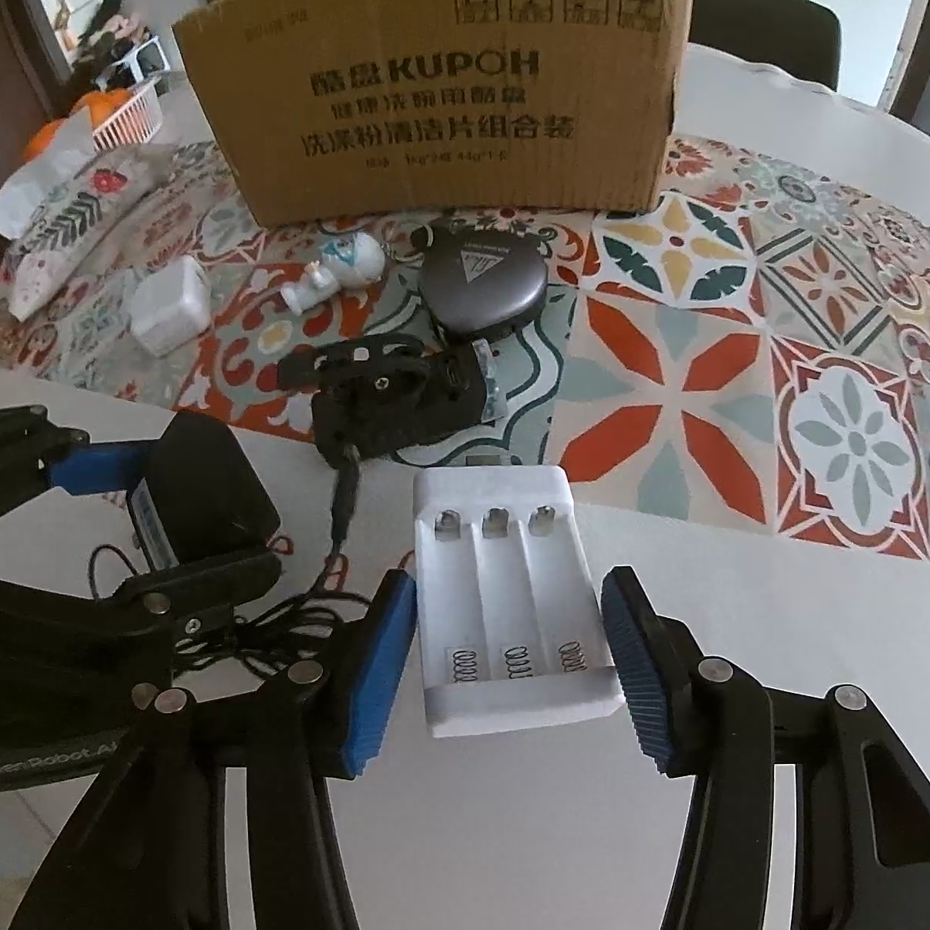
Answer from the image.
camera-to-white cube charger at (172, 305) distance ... 191 millimetres
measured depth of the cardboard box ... 166 millimetres
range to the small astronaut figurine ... 196 millimetres
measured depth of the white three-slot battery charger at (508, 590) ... 121 millimetres
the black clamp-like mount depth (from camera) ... 155 millimetres
